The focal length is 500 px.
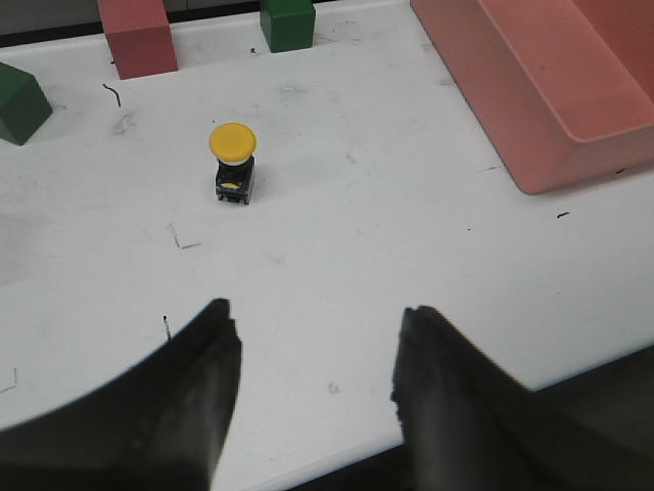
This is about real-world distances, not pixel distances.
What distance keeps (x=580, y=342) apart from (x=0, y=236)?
1.652 ft

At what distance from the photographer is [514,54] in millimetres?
458

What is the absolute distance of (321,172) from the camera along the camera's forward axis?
492 mm

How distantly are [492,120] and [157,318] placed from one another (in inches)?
14.74

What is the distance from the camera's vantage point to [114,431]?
0.07 m

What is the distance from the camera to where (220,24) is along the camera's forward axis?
0.57 meters

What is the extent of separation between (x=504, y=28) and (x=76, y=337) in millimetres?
570

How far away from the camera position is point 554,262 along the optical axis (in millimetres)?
474

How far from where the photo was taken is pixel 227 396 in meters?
0.11

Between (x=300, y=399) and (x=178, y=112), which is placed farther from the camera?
(x=178, y=112)

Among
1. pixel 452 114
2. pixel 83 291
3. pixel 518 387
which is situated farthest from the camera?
pixel 452 114

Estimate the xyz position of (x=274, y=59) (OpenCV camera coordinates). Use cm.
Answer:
(-5.9, -17.9, 55.5)

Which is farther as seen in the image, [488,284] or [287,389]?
[488,284]

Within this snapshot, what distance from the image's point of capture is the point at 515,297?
1.484 ft

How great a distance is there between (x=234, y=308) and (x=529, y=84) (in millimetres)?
323

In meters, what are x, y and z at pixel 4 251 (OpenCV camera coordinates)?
(-0.268, 0.024, 0.420)

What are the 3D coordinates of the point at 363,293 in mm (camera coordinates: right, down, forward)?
(31, 61, 437)

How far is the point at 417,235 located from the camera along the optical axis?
0.47 m

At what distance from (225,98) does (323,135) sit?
11.0 centimetres

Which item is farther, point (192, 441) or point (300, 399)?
point (300, 399)

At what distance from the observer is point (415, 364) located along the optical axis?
0.11 m

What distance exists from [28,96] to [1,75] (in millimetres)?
27

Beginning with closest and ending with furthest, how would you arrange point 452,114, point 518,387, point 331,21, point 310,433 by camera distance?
point 518,387 → point 310,433 → point 452,114 → point 331,21
